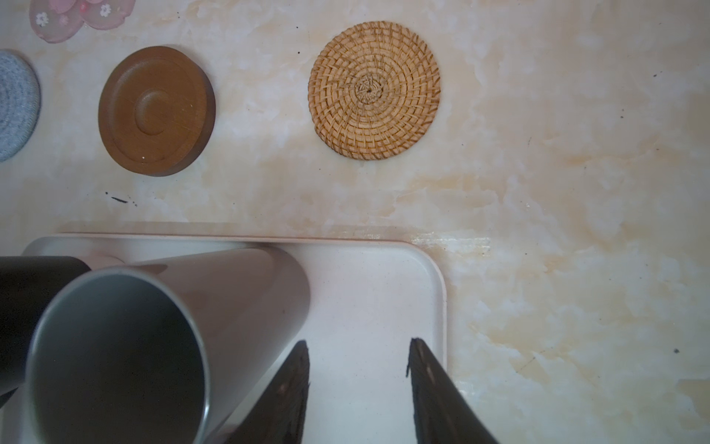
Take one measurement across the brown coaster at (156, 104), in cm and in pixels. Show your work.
Actual size: about 10.7 cm
Edges: (136, 172), (177, 50)
Size in pixels = sqrt((177 - 136)^2 + (172 - 50)^2) = 129 px
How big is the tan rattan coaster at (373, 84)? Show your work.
Actual size: about 10.7 cm
Edges: (369, 22), (378, 159)
Size in pixels = sqrt((378 - 369)^2 + (159 - 22)^2) = 137 px
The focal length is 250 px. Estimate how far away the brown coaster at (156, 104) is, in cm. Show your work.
Distance from the camera = focal length * actual size / size in pixels = 250 * 10.7 / 129 = 20.7 cm
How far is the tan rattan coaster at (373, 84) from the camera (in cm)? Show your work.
Distance from the camera = focal length * actual size / size in pixels = 250 * 10.7 / 137 = 19.5 cm
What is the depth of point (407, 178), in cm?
19.8
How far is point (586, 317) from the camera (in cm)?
17.6
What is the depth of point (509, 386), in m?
0.18
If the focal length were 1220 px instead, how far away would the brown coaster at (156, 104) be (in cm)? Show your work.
Distance from the camera = focal length * actual size / size in pixels = 1220 * 10.7 / 129 = 101.2 cm
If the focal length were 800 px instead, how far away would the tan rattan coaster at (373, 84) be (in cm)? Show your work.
Distance from the camera = focal length * actual size / size in pixels = 800 * 10.7 / 137 = 62.5 cm
